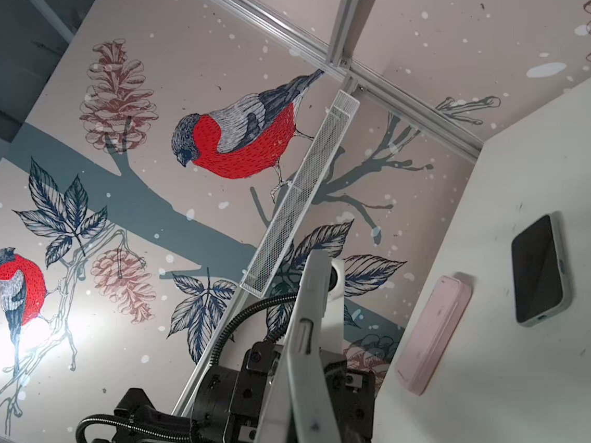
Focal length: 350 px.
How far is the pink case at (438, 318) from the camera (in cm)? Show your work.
Actual size ≈ 19.9 cm
Endpoints: (404, 387), (458, 279)
Size in pixels = √((458 - 404)² + (387 - 279)²) = 121 px
Depth = focal length · actual size / size in pixels = 350 · 19.9 / 121 = 57.6 cm
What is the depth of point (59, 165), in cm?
76.9
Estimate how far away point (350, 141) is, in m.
0.87
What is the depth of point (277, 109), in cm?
84.3
